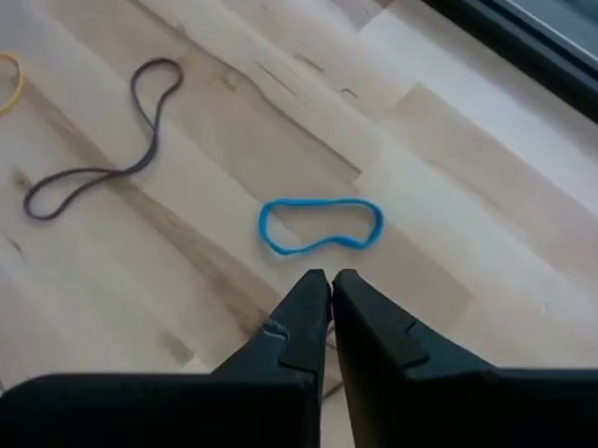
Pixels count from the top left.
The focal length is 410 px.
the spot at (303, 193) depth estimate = 24.7 cm
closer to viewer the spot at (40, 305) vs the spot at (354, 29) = The spot at (40, 305)
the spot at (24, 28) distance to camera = 28.1 cm
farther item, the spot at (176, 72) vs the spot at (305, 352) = The spot at (176, 72)
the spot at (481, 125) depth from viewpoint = 25.7 cm
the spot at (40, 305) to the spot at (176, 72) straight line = 16.8 cm
